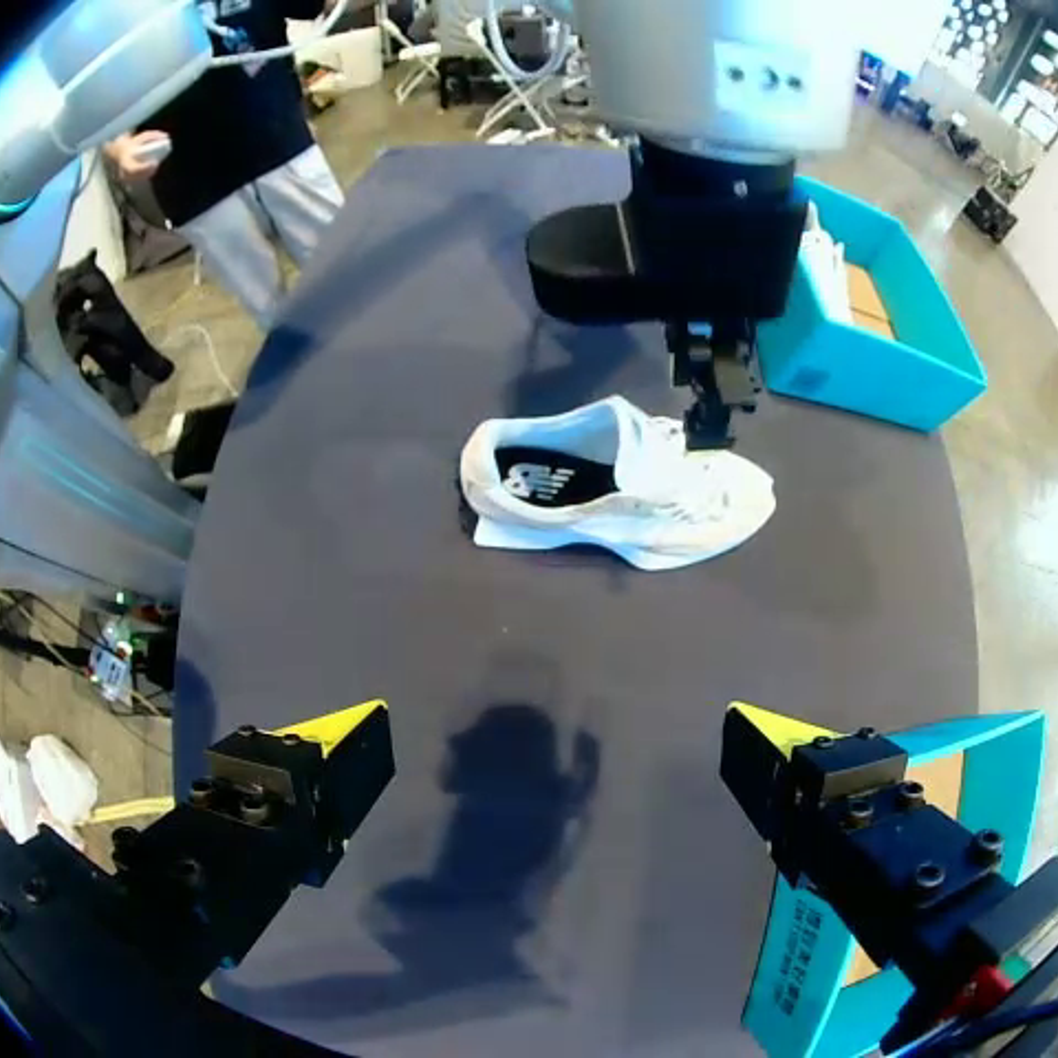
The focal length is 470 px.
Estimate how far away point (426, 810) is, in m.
0.351
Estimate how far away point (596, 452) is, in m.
0.394
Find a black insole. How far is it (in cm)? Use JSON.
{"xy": [545, 479], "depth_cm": 40.0}
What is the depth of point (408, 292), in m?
0.512
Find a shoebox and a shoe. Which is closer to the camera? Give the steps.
Shoebox: at (904, 364), depth ≈ 39.8 cm
Shoe: at (644, 494), depth ≈ 34.6 cm
Depths: 34.6 < 39.8
Closer to the camera: shoe
